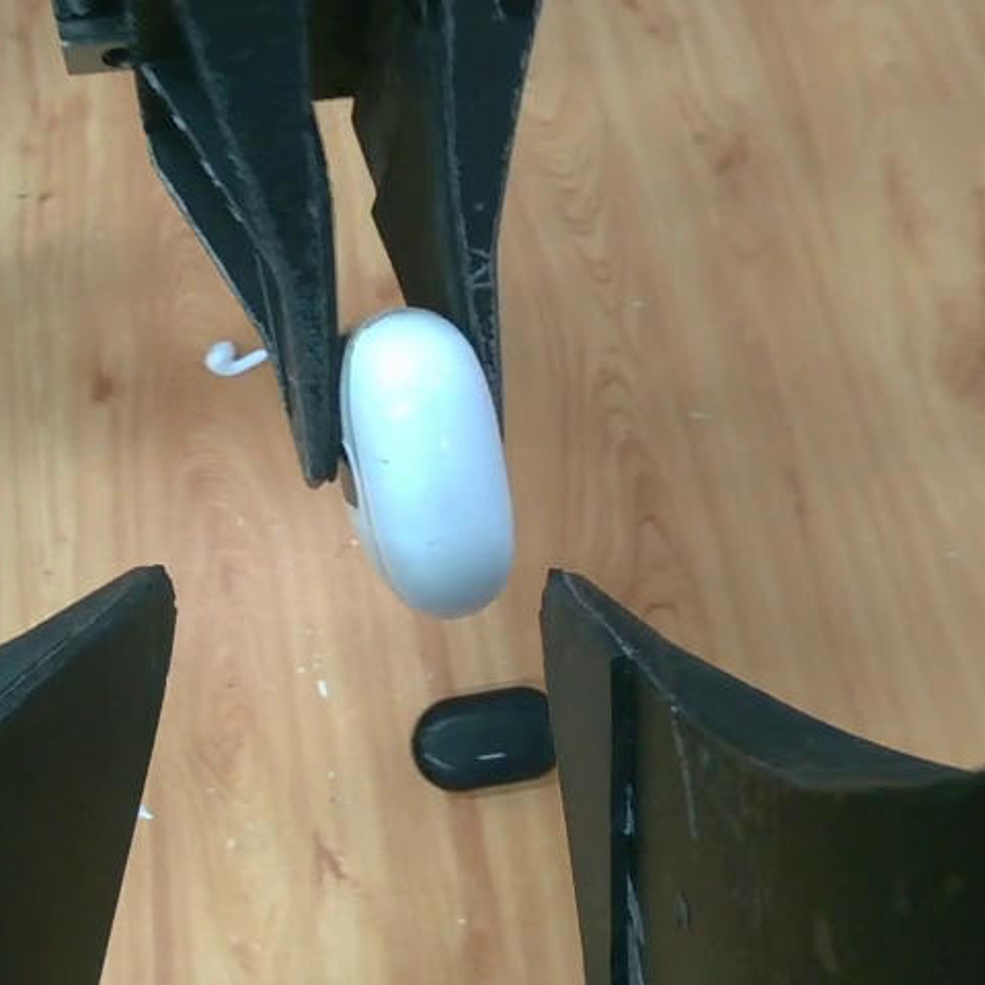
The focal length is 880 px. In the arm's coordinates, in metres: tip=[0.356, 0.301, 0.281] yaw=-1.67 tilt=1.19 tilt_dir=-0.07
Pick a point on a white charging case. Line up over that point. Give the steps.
White charging case: pixel (425, 470)
Spot straight below the gripper: (427, 704)
Error right in the image ≈ 0.014 m
Error up in the image ≈ 0.014 m
Image right, in the arm's axes = (cos(yaw), sin(yaw)) = (cos(-1.67), sin(-1.67)) = (-0.099, -0.995)
Image up, in the arm's axes = (-sin(yaw), cos(yaw)) = (0.995, -0.099)
Move = error right × image right + error up × image up = 0.014 × (-0.099, -0.995) + 0.014 × (0.995, -0.099) = (0.013, -0.015) m
New position = tip + move = (0.356, 0.301) + (0.013, -0.015) = (0.369, 0.286) m
Distance to move = √(0.013² + (-0.015)²) = 0.01985 m
Lined up before moving (within 0.02 m)? 0.01985 < 0.02, so yes
